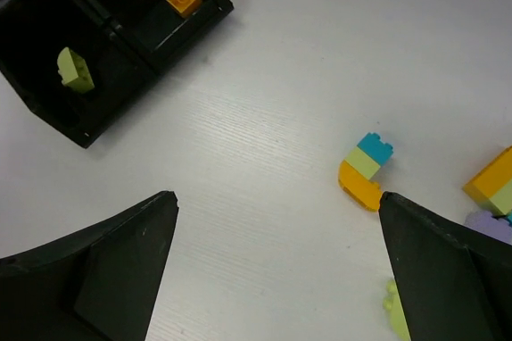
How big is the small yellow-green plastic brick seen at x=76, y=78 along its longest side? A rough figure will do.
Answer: 6 centimeters
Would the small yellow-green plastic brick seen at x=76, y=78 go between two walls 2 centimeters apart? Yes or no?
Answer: no
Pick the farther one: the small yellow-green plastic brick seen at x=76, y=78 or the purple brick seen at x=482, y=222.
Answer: the small yellow-green plastic brick
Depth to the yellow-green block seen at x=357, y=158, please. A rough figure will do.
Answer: 34 centimeters
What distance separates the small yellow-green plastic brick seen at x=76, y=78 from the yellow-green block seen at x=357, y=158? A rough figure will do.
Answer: 34 centimeters
